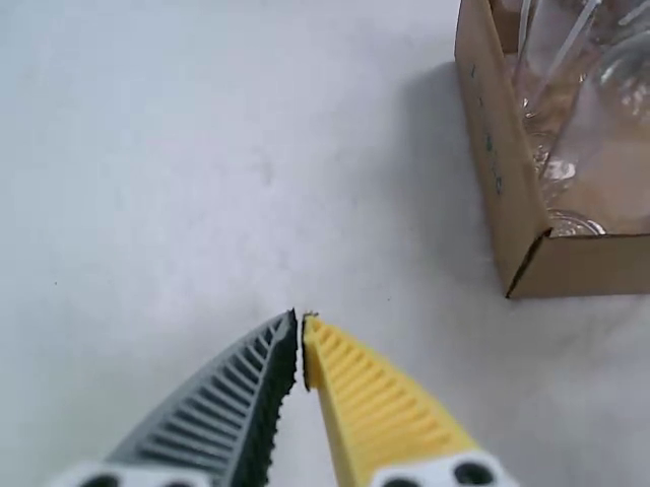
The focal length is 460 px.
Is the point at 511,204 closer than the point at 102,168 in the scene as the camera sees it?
Yes

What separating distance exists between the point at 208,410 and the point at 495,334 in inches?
5.17

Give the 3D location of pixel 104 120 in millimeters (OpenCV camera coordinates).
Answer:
(-143, -80, 295)

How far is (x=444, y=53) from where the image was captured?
284mm

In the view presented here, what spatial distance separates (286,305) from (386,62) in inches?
6.72

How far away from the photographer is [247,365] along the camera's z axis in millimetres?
110

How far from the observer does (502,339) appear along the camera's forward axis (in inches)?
7.34

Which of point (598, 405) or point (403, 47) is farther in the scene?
point (403, 47)

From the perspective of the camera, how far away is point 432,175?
9.33 inches

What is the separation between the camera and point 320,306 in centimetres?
20.7

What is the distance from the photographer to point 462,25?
259 millimetres

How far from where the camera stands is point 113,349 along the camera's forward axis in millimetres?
211

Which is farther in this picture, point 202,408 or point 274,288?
point 274,288

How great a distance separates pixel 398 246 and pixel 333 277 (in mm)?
34

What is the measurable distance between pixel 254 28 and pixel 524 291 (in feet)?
0.833

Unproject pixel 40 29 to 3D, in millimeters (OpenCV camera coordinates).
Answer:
(-225, -169, 359)

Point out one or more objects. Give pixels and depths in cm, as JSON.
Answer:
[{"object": "box", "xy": [488, 152], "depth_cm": 21.8}]

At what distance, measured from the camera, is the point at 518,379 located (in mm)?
177
